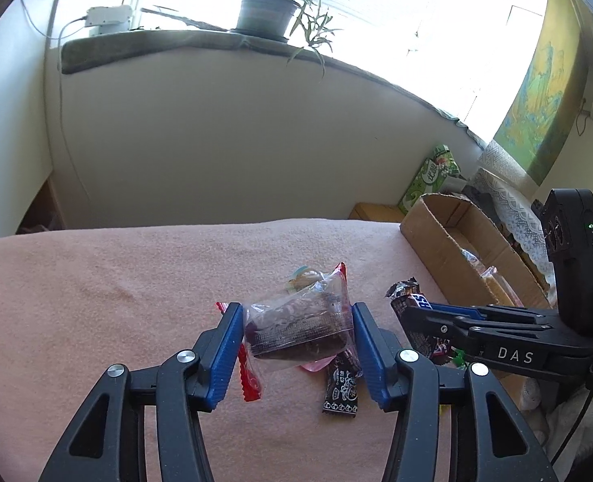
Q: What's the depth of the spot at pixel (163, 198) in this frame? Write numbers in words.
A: Fifty-nine centimetres
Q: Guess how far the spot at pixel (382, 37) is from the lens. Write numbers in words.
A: One hundred five centimetres
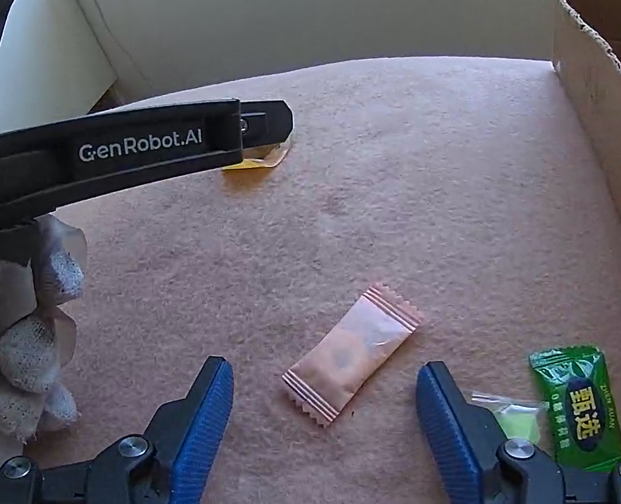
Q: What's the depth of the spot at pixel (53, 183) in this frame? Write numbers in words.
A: Eight centimetres
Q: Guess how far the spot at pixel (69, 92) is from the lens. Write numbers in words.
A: Sixty-one centimetres
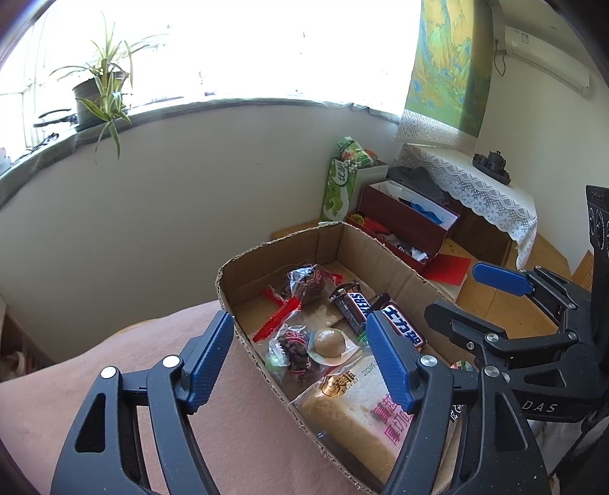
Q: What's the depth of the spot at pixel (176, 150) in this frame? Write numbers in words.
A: Forty-four centimetres
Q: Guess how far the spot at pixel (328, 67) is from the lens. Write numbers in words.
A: One hundred twenty-five centimetres
